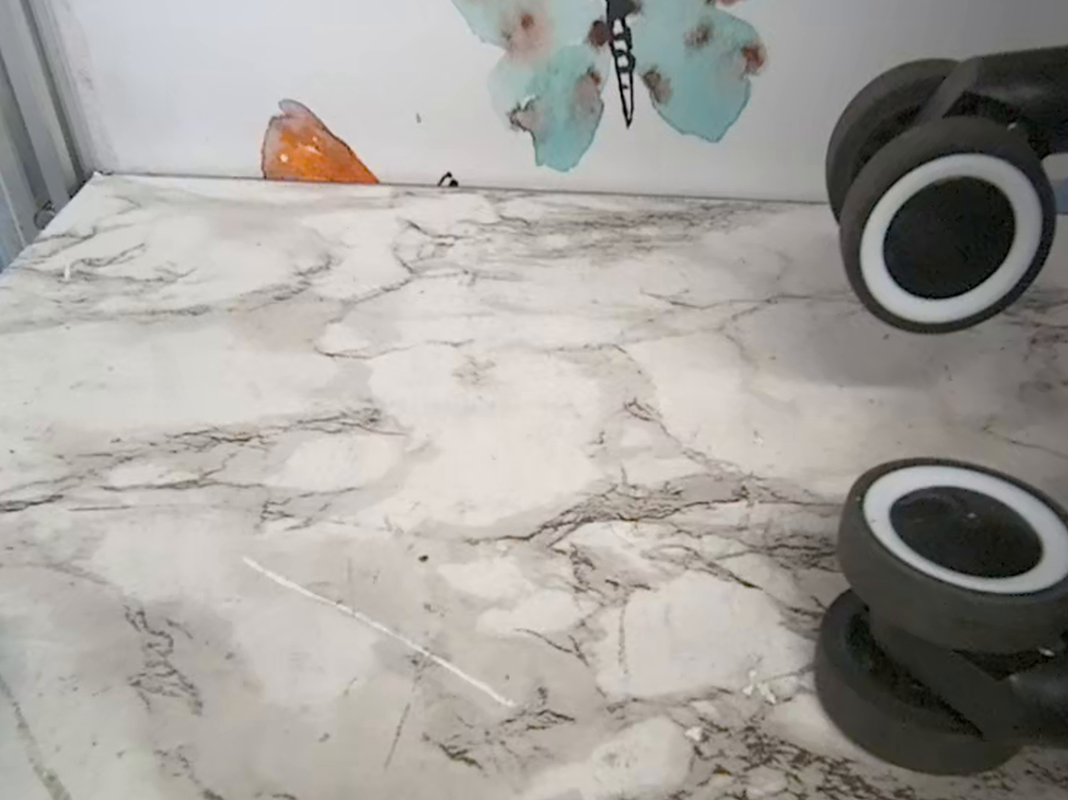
(1) Ignore everything else; how wide is the wheel at pixel column 952, row 197? Tell me briefly.
Solution: The wheel at pixel column 952, row 197: about 5.3 centimeters.
(2) Depth estimate for the wheel at pixel column 952, row 197, please. Tell me briefly.
Solution: Maybe 24.4 centimeters.
